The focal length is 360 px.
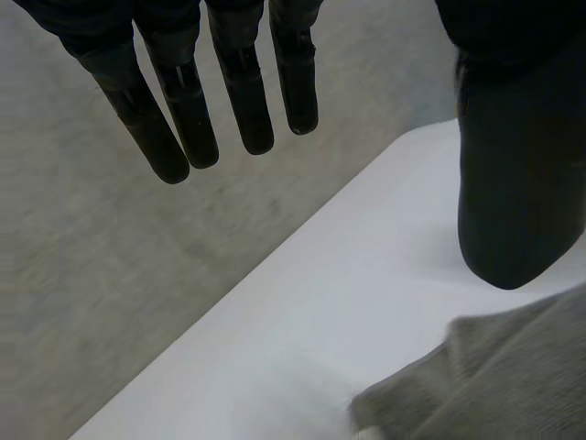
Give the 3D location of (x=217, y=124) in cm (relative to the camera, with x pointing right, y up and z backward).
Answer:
(-14.8, 19.2, -69.6)

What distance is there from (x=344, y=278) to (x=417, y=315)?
149 millimetres

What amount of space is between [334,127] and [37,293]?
0.662m

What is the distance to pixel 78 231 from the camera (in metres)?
0.577

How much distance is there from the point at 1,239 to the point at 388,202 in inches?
25.12

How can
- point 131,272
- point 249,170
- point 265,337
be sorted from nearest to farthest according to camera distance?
point 265,337, point 131,272, point 249,170

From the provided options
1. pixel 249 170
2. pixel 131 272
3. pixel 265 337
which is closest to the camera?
pixel 265 337

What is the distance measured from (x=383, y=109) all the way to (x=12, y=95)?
767mm

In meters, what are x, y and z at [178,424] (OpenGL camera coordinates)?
(-0.149, -0.260, -0.459)

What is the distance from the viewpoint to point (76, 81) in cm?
57.2

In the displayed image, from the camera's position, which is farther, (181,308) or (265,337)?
(181,308)

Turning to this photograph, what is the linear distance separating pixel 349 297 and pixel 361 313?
0.042 m

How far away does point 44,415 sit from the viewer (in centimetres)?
55.7

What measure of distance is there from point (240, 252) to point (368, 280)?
29.8 centimetres

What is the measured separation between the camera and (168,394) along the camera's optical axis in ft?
1.723

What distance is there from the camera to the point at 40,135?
54.9 cm

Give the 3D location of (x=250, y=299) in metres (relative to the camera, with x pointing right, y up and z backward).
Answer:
(-0.077, -0.135, -0.639)

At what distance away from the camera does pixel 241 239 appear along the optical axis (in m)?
0.726

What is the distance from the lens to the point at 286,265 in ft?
2.238

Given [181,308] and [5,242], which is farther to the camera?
[181,308]

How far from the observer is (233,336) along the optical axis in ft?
1.857

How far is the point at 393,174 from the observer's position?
78.5cm

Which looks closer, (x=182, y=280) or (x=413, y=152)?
(x=182, y=280)
